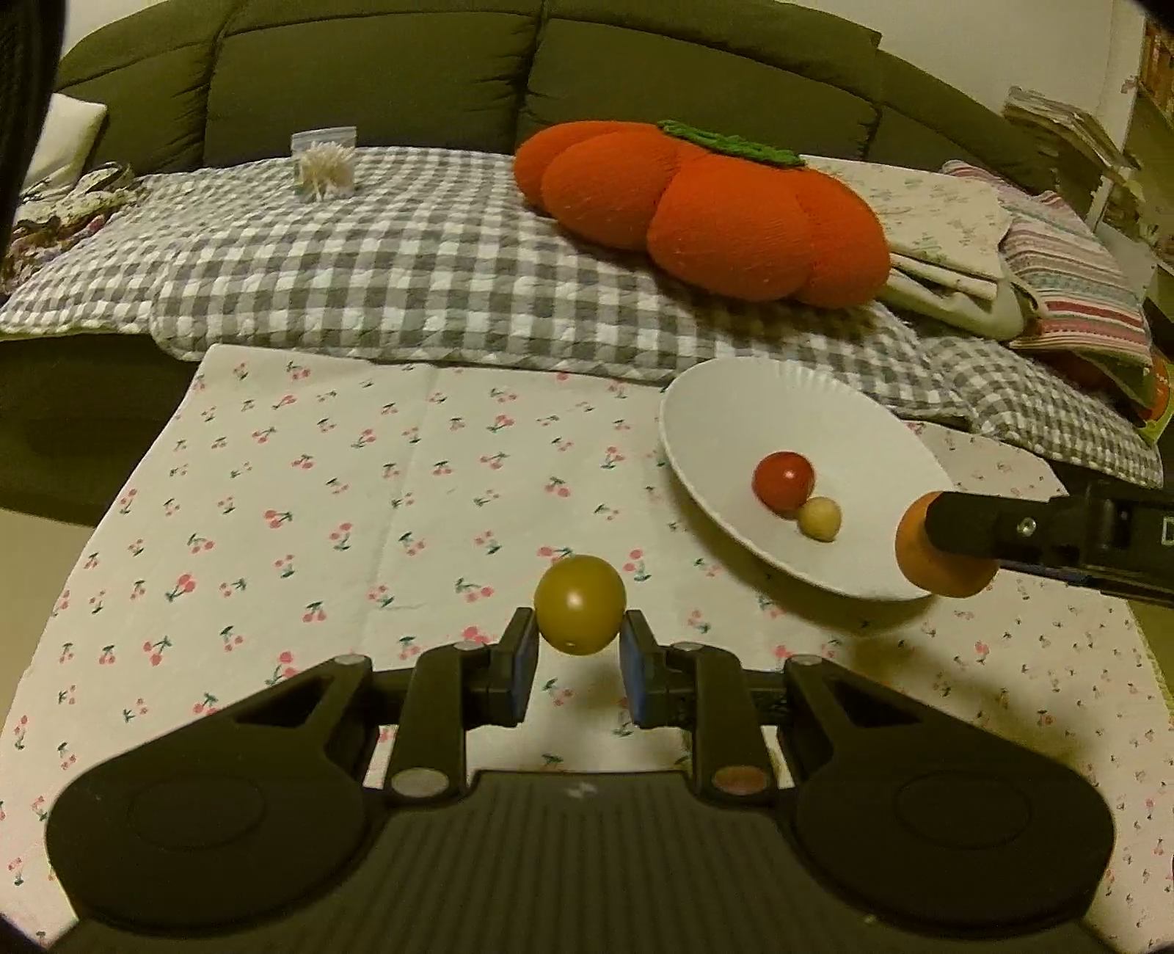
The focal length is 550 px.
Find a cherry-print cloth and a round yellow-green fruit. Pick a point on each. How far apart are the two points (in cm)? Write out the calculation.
Cherry-print cloth: at (366, 514), depth ≈ 27.3 cm
Round yellow-green fruit: at (579, 613), depth ≈ 14.4 cm
Offset in the image plane ≈ 11.4 cm
Depth offset = 27.3 − 14.4 = 12.9 cm
Total distance = √(offset in the image plane² + depth offset²) = √(11.4² + 12.9²) = 17.2 cm
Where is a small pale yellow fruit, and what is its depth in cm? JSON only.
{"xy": [819, 518], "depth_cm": 29.4}
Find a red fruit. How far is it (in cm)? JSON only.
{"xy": [782, 479], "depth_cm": 30.3}
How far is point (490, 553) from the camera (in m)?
0.27
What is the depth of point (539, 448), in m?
0.33
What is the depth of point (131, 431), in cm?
39.2
